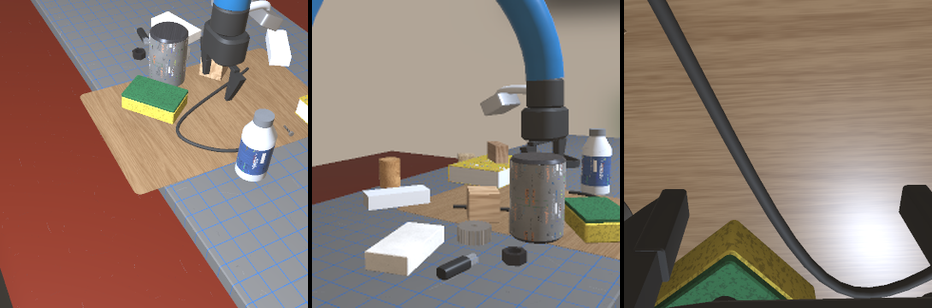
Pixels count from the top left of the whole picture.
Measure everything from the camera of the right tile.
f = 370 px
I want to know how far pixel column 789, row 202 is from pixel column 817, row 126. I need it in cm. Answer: 4.5 centimeters or so.
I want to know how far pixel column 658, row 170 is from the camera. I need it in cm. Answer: Approximately 17.9 centimeters.
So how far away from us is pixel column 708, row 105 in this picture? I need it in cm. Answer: Roughly 15.8 centimeters.
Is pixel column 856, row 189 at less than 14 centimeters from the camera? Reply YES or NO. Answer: NO
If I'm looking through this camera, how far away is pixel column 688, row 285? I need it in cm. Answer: Somewhere near 17.3 centimeters.
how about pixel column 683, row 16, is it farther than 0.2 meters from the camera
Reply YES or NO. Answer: NO
